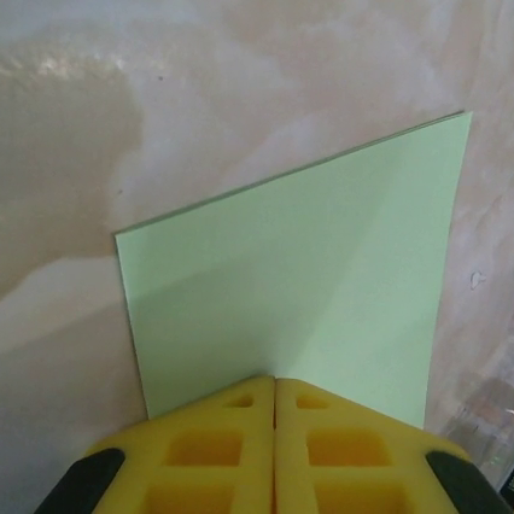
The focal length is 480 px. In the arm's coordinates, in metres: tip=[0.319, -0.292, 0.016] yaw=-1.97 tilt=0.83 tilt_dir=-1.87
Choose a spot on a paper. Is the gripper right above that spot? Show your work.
Paper: pixel (291, 285)
Spot straight below the gripper: (268, 397)
Gap right in the picture ~ 0.005 m
Gap up in the picture ~ 0.024 m
Picture right, in the arm's axes = (cos(yaw), sin(yaw)) = (cos(-1.97), sin(-1.97)) = (-0.389, -0.921)
Picture up, in the arm's axes = (-sin(yaw), cos(yaw)) = (0.921, -0.389)
Move = gap right * picture right + gap up * picture up = 0.005 * (-0.389, -0.921) + 0.024 * (0.921, -0.389) = (0.020, -0.014) m
New position = tip + move = (0.319, -0.292) + (0.020, -0.014) = (0.339, -0.306) m
Length of the move = sqrt(0.020**2 + (-0.014)**2) = 0.024 m
Lined up (within 0.02 m)? 0.024 >= 0.02, so no
